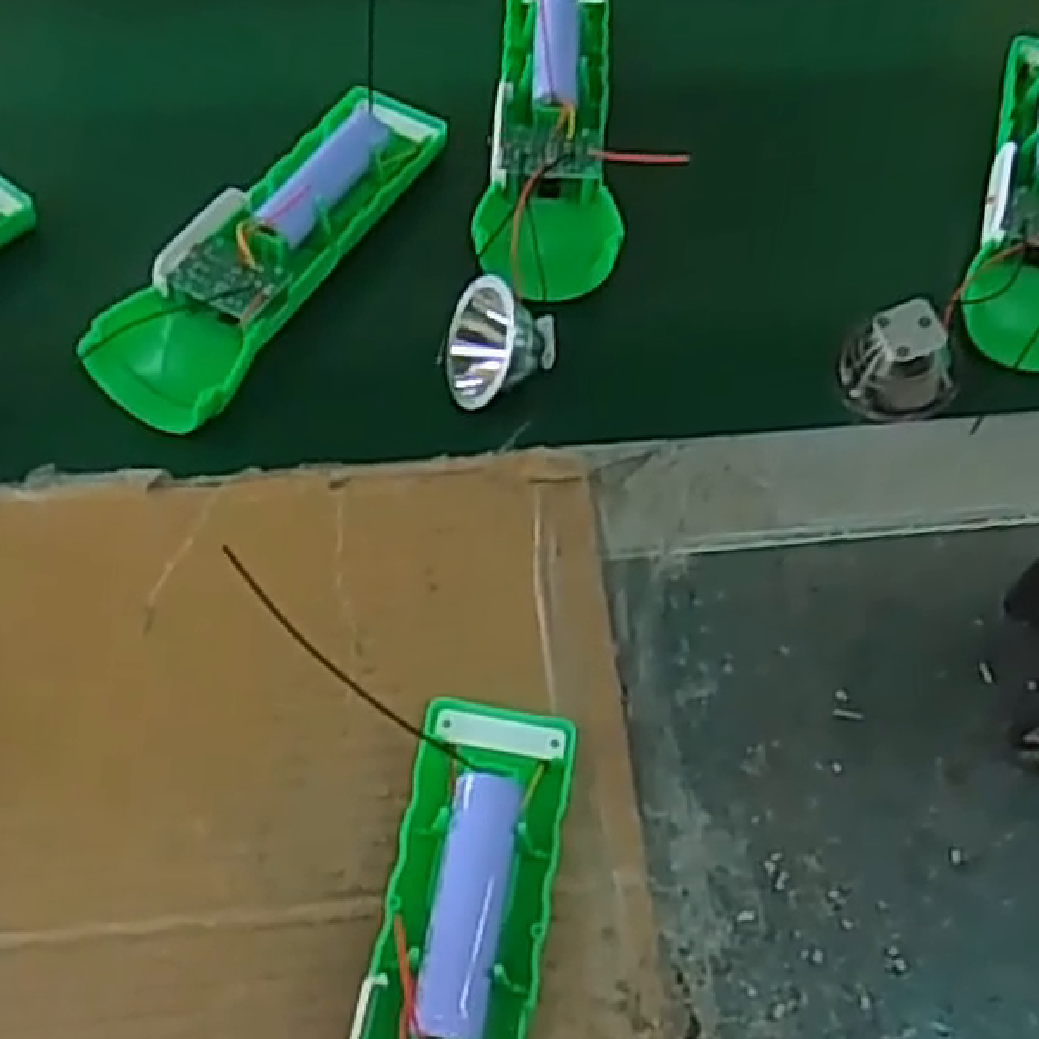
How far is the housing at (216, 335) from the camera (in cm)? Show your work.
Endpoints: (413, 106), (118, 407)
Physical size ≈ 14.8 cm
Apparent size = sqrt((413 - 118)^2 + (407 - 106)^2) = 421 px
Focal length ≈ 1220 px
Distance = focal length * physical size / apparent size = 1220 * 14.8 / 421 = 42.9 cm
